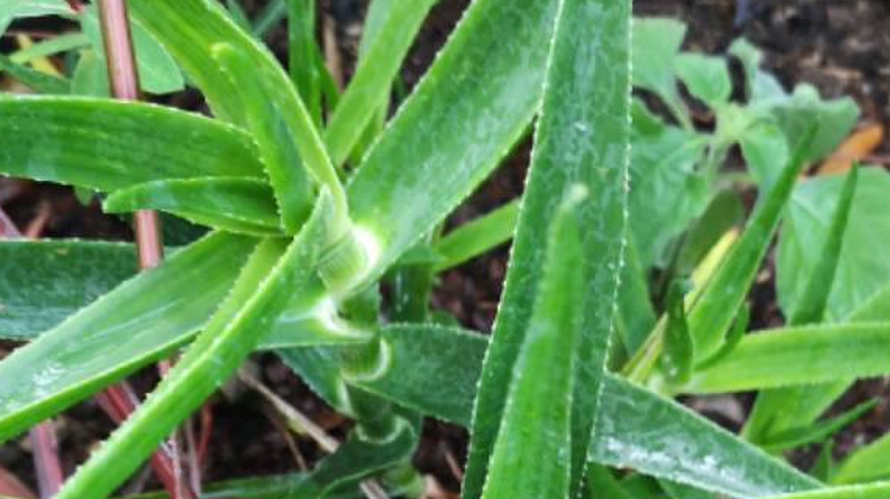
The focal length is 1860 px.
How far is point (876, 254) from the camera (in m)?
0.813
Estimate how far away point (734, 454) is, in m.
0.629
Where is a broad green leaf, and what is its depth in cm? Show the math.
Position in the image: (614, 431)
Endpoints: (392, 356), (817, 487)
Apparent span = sqrt((817 - 392)^2 + (487 - 356)^2) = 445 px
Real span ≈ 15.0 cm
Distance = focal length * real span / apparent span = 1860 * 15.0 / 445 = 62.7 cm
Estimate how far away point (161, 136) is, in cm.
53.3
